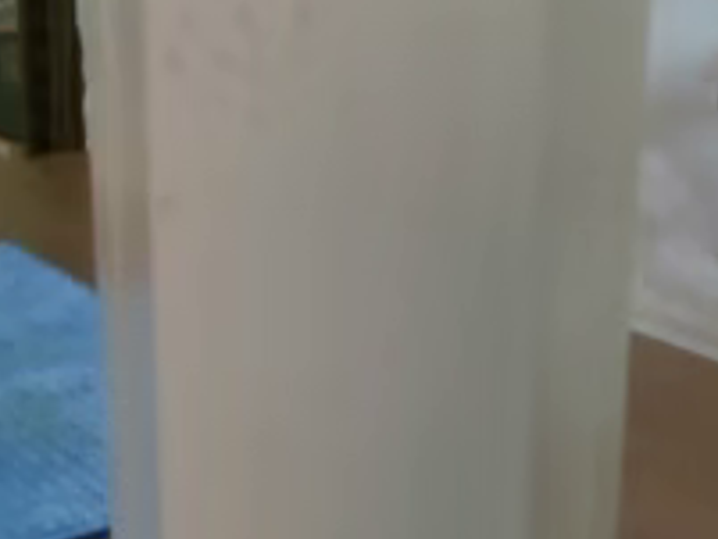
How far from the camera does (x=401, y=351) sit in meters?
0.053

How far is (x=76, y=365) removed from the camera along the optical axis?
0.535 m

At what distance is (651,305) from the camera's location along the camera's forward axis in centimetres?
57.6

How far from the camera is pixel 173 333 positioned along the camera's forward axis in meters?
0.053

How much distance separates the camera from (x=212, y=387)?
2.10 inches

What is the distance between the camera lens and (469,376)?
0.054 metres

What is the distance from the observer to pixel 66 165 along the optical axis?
0.870 metres

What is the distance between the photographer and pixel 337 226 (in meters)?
0.052

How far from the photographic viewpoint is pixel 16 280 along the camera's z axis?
63.3 centimetres

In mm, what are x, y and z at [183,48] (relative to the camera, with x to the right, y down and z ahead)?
(-8, -10, 52)

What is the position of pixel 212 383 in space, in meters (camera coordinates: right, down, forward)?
(-0.007, 0.005, 0.053)

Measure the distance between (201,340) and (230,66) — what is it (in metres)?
0.012

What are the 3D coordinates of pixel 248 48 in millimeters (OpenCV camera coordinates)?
(-5, -9, 51)
